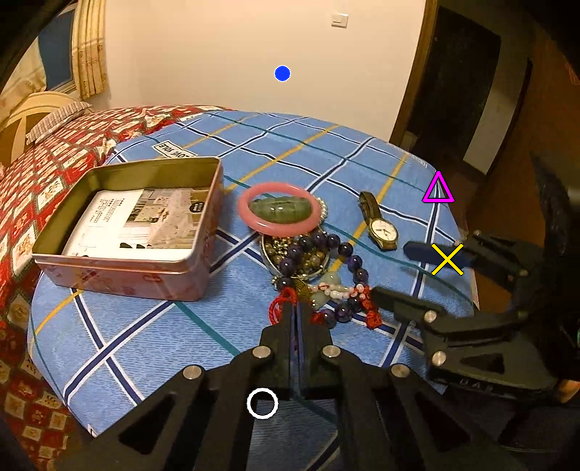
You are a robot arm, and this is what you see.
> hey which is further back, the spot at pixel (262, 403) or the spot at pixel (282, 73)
The spot at pixel (282, 73).
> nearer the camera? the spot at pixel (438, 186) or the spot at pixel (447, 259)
The spot at pixel (447, 259).
